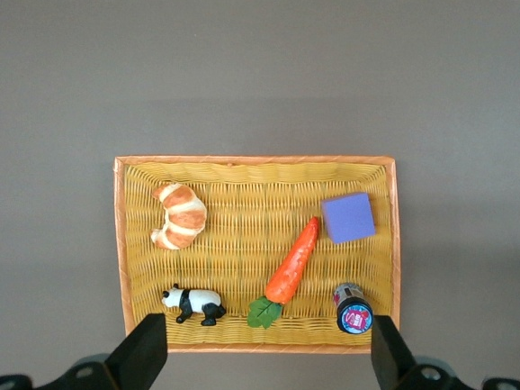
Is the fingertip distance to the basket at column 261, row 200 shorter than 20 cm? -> No.
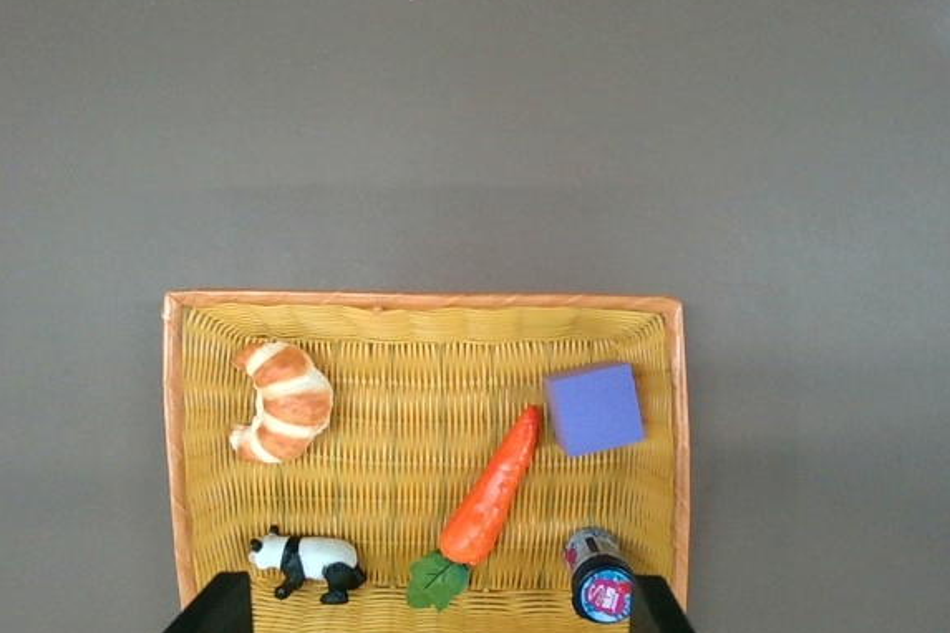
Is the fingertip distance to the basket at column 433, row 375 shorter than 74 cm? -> Yes.
